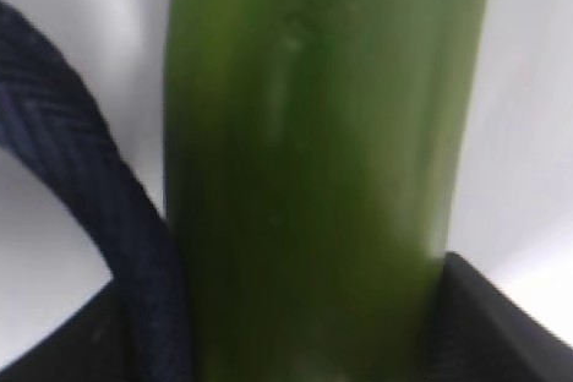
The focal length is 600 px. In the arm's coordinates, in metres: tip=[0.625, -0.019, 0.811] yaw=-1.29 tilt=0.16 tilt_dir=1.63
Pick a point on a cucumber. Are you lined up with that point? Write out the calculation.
Cucumber: at (325, 15)
Spot straight below the gripper: (293, 293)
Gap right in the image ≈ 0.006 m
Gap up in the image ≈ 0.058 m
Image right, in the arm's axes = (cos(yaw), sin(yaw)) = (cos(-1.29), sin(-1.29)) = (0.277, -0.961)
Image up, in the arm's axes = (-sin(yaw), cos(yaw)) = (0.961, 0.277)
Move = gap right · image right + gap up · image up = 0.006 · (0.277, -0.961) + 0.058 · (0.961, 0.277) = (0.057, 0.010) m
Target = tip + move = (0.625, -0.019) + (0.057, 0.010) = (0.682, -0.009) m
Distance to move = √(0.057² + 0.010²) = 0.058 m
Lined up (within 0.02 m)? 0.058 ≥ 0.02, so no
